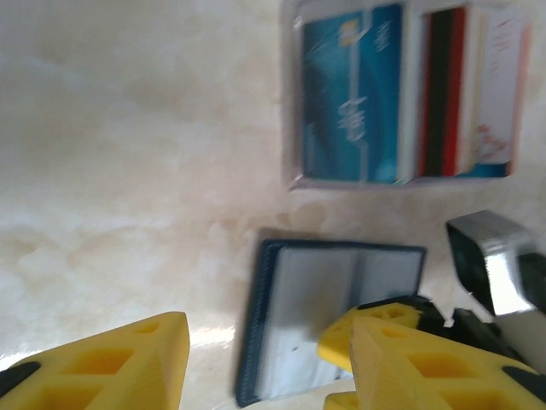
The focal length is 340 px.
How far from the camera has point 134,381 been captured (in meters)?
0.060

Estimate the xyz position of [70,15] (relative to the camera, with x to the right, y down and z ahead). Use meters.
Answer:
(-0.081, -0.079, 0.136)

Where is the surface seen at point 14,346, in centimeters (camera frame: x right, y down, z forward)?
(-10.8, 5.9, 14.1)

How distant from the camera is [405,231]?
27.4 cm

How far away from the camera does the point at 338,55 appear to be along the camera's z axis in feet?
0.586

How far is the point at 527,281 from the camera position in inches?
5.69

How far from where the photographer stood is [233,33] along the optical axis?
0.571 ft

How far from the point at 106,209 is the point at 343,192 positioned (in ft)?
0.487

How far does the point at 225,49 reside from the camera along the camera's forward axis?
0.173 m

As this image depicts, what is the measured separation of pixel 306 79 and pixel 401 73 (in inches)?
2.09

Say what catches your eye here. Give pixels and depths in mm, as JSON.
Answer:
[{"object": "credit cards", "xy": [350, 95], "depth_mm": 177}]

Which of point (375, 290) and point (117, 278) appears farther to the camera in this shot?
point (375, 290)

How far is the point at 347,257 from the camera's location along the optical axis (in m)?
0.227

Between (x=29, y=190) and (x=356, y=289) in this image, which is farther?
(x=356, y=289)

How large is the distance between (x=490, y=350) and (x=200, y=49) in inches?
8.17

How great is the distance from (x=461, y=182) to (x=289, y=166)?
199mm

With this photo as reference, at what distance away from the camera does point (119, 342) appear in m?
0.073

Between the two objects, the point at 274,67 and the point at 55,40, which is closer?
the point at 55,40
